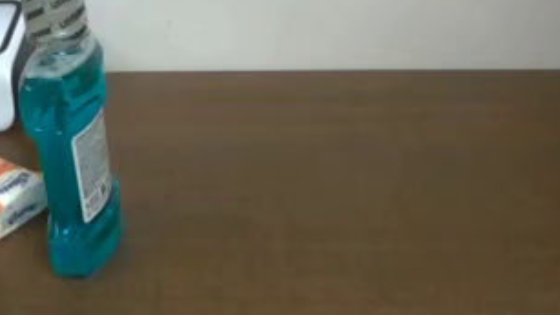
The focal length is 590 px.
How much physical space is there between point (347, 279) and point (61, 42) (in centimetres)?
21.1

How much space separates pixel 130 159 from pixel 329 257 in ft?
0.61

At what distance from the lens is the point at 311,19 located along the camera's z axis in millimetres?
611

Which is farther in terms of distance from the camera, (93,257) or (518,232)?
(518,232)

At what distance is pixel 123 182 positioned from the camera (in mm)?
438

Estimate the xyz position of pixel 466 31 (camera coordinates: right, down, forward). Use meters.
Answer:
(0.184, -0.128, 0.628)

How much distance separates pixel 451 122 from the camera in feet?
1.75

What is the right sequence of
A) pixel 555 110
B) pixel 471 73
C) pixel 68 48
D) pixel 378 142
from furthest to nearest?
pixel 471 73
pixel 555 110
pixel 378 142
pixel 68 48

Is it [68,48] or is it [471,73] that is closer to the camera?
[68,48]

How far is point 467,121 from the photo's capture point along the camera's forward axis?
53.8 cm

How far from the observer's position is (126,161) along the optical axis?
464 millimetres

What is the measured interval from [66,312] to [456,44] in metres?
0.48

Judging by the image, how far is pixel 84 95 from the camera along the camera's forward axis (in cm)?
29.7

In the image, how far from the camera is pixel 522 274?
14.60 inches

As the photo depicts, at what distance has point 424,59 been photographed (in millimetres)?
641

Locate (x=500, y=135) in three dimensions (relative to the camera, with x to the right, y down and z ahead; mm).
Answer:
(178, -19, 517)

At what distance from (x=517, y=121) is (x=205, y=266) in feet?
1.05

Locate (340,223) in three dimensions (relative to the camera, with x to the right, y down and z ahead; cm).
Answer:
(3.8, 4.3, 40.6)

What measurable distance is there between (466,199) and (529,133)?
12.4cm

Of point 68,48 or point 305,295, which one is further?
point 305,295

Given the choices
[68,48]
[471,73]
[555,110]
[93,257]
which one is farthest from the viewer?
[471,73]

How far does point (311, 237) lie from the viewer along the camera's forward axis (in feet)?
1.28

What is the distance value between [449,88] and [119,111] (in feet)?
1.04
